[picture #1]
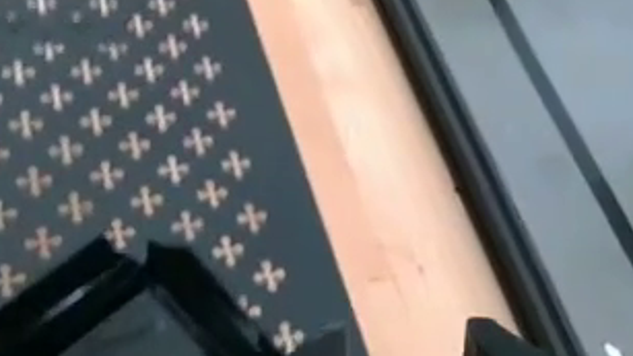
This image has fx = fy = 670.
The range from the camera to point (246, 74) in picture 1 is 185 millimetres.
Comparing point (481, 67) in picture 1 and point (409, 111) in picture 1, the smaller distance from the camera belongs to point (409, 111) in picture 1.
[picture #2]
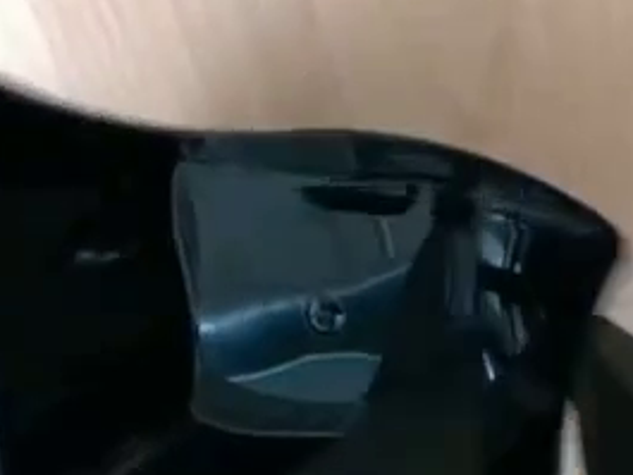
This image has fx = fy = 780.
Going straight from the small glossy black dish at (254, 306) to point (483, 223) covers 40 millimetres.
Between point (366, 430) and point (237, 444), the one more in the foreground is point (366, 430).
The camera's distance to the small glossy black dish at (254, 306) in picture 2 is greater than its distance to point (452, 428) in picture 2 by 55 millimetres.
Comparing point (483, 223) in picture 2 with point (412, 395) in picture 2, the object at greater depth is point (483, 223) in picture 2.
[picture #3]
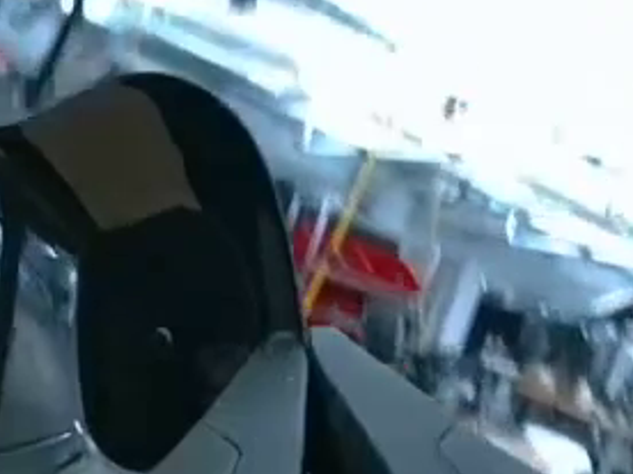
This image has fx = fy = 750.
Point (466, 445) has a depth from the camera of 71 millimetres.
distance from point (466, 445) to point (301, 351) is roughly 30 millimetres
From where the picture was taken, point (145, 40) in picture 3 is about 4488 millimetres away.
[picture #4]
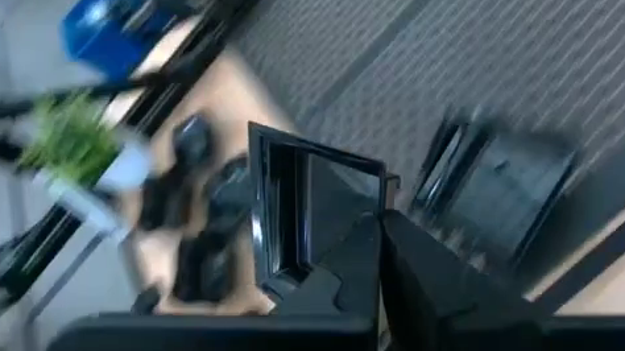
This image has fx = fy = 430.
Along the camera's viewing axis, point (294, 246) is 138 millimetres out.
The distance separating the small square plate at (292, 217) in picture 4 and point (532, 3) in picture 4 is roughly 374 millimetres.
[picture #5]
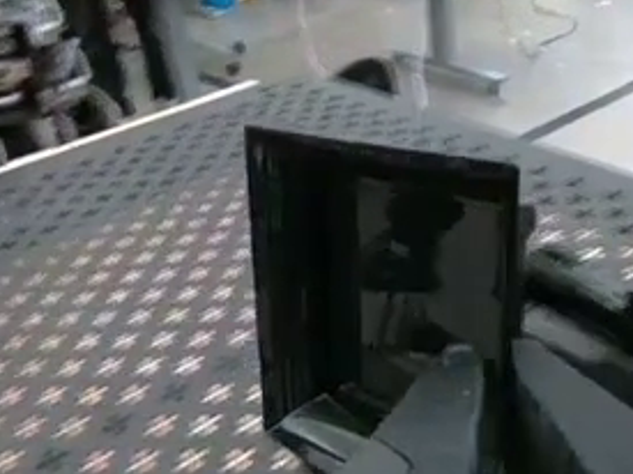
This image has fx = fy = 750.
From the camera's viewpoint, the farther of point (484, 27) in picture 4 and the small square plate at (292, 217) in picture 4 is point (484, 27) in picture 4.
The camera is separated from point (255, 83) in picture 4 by 576 millimetres.
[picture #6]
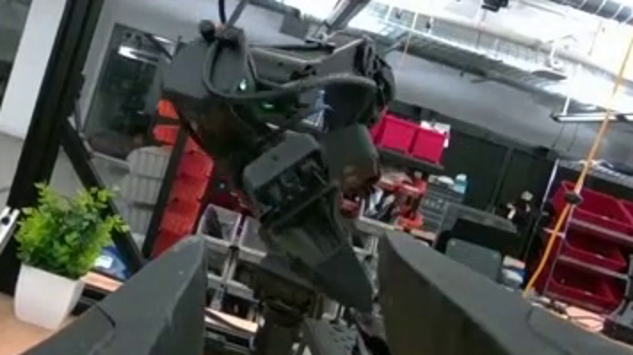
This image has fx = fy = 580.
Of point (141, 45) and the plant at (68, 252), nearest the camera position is the plant at (68, 252).
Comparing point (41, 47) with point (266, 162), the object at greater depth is point (41, 47).
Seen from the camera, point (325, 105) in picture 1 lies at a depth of 396 millimetres.
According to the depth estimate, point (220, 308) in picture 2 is 128 millimetres from the camera.
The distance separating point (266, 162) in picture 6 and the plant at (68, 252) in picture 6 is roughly 325 millimetres.
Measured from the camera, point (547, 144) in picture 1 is 1803 millimetres away.
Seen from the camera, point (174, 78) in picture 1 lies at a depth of 178 millimetres.
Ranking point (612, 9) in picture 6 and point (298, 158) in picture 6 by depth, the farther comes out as point (612, 9) in picture 6.
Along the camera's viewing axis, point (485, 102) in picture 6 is 4908 millimetres out.
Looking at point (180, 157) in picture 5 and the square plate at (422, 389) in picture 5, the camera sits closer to the square plate at (422, 389) in picture 5.
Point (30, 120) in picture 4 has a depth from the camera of 566 millimetres.
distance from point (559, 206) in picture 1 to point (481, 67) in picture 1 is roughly 462 millimetres
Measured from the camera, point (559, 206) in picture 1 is 1689 millimetres away.
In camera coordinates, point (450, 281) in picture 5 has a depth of 115 millimetres.
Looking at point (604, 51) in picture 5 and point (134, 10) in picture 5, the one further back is point (604, 51) in picture 5.
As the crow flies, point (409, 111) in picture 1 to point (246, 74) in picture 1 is 244 millimetres.
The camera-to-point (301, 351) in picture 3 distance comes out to 97 millimetres.
